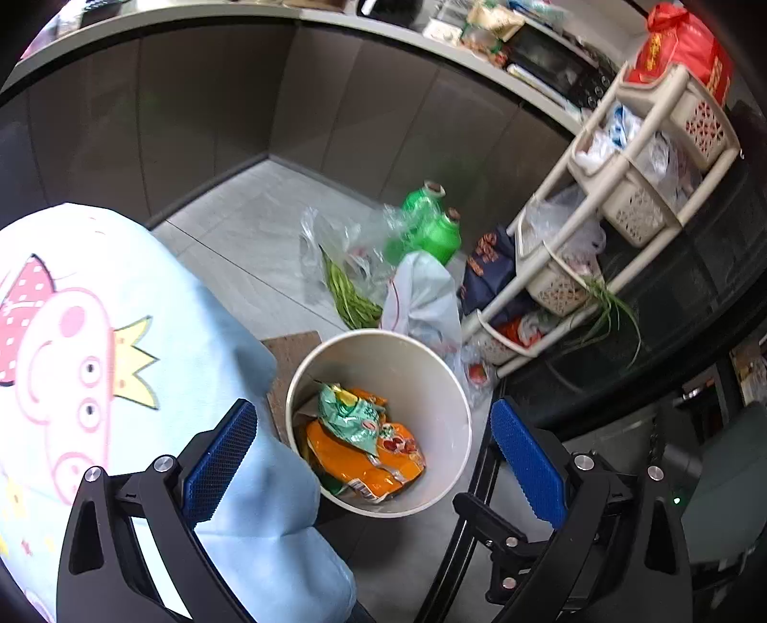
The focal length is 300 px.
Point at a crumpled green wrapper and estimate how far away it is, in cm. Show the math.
Position in the image: (349, 416)
Edge pixels: (339, 439), (360, 398)
Apparent size = sqrt((360 - 339)^2 + (439 - 398)^2) = 46 px
Real size ≈ 5.5 cm
Depth = focal length * real size / apparent size = 300 * 5.5 / 46 = 35.9 cm
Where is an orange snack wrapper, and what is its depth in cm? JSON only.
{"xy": [344, 460], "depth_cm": 31.0}
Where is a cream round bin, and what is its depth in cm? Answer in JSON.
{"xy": [422, 383], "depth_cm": 36.2}
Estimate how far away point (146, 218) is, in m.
0.753
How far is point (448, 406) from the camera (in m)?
0.333
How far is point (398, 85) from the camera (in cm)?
80.1
